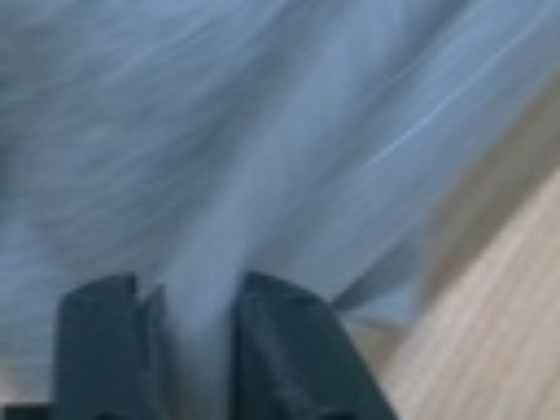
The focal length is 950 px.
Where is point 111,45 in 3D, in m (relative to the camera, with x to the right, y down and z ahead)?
(-0.026, -0.025, 0.144)

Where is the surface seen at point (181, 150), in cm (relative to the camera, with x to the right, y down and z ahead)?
(-1.4, -0.8, 13.7)

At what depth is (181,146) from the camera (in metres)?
0.136

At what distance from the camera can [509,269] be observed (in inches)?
6.16

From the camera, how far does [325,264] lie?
0.433 feet

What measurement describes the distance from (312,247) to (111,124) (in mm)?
33

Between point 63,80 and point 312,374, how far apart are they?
7.3 centimetres

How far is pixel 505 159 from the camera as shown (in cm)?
16.2

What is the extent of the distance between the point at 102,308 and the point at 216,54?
55mm

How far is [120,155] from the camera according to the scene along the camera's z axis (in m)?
0.134

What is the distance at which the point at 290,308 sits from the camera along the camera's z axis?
101 mm

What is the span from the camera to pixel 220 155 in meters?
0.139

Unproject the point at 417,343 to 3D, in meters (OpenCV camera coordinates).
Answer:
(0.020, 0.020, 0.146)

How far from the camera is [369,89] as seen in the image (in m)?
0.143

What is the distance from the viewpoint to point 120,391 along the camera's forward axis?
8.1cm
